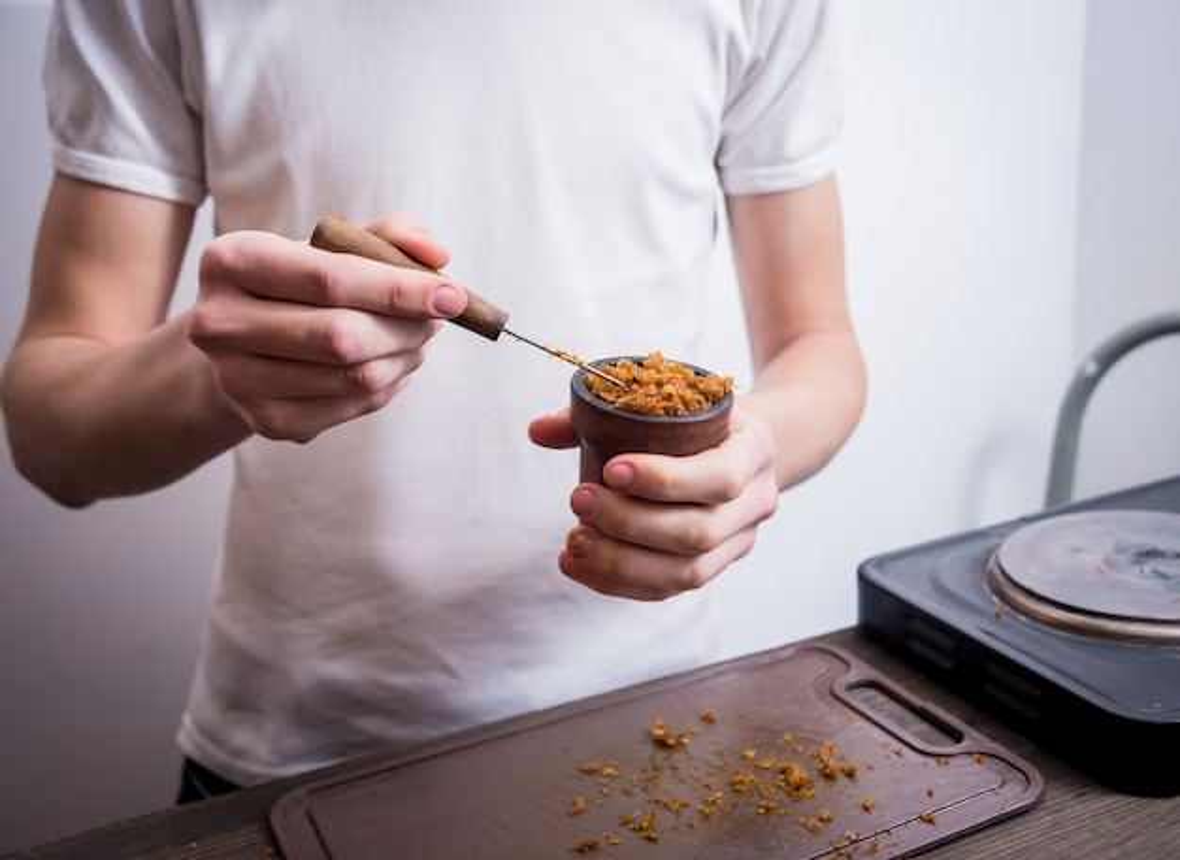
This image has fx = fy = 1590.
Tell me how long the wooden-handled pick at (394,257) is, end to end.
153 millimeters.
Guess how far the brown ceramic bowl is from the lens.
716 millimeters.
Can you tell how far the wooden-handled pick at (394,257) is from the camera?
716 millimeters.
